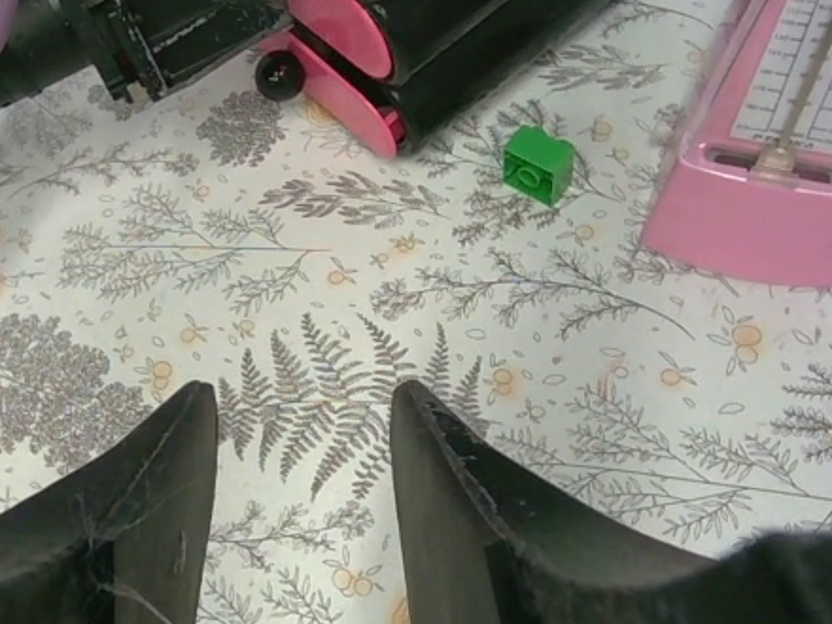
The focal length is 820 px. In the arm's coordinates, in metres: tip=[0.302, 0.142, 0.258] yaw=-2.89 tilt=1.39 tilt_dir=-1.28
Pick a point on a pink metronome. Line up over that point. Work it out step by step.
Pink metronome: pixel (780, 148)
Going straight down, the gripper lands at: (433, 610)
Error right in the picture ≈ 0.170 m
Error up in the picture ≈ 0.170 m
Picture right, in the arm's axes = (cos(yaw), sin(yaw)) = (cos(-2.89), sin(-2.89)) = (-0.969, -0.249)
Picture up, in the arm's axes = (-sin(yaw), cos(yaw)) = (0.249, -0.969)
Move = error right × picture right + error up × picture up = 0.170 × (-0.969, -0.249) + 0.170 × (0.249, -0.969) = (-0.122, -0.207) m
Goal = tip + move = (0.302, 0.142) + (-0.122, -0.207) = (0.180, -0.065) m
Length of the move = √((-0.122)² + (-0.207)²) = 0.240 m
Already lined up (within 0.02 m)? 0.240 ≥ 0.02, so no
